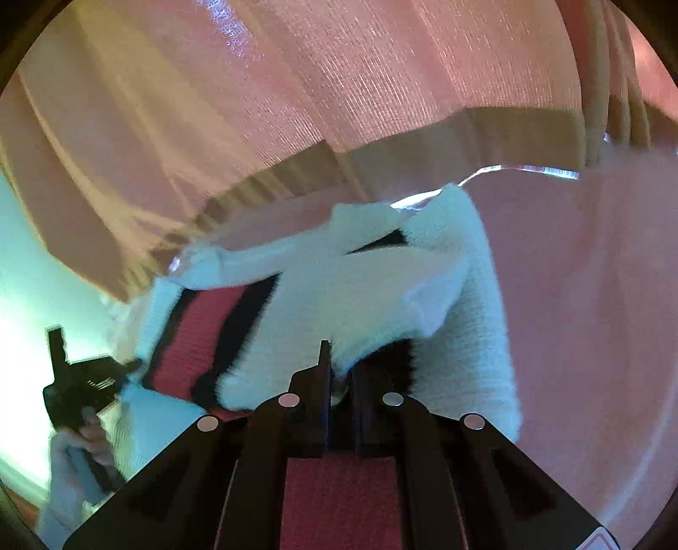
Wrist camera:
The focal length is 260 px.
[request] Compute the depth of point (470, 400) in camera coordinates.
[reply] around 10.4 centimeters
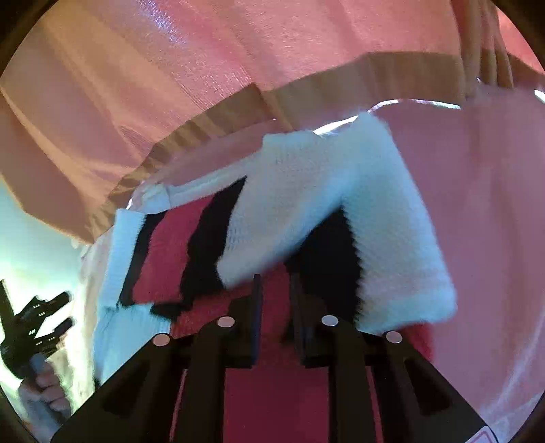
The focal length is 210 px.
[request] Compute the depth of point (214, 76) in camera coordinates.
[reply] around 22.7 centimeters
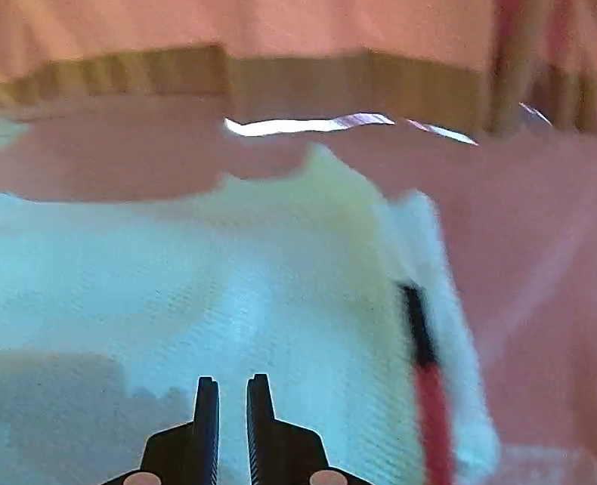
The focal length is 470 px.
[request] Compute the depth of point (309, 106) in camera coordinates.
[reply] around 45.8 centimeters
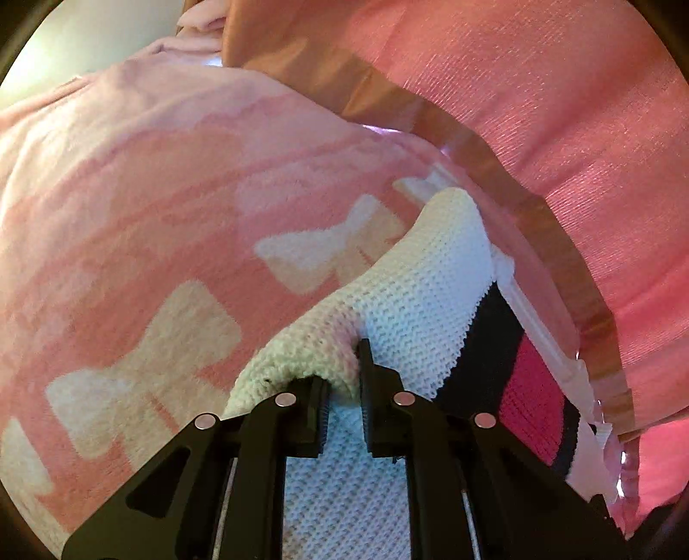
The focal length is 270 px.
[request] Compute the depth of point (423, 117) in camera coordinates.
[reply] around 22.9 centimeters
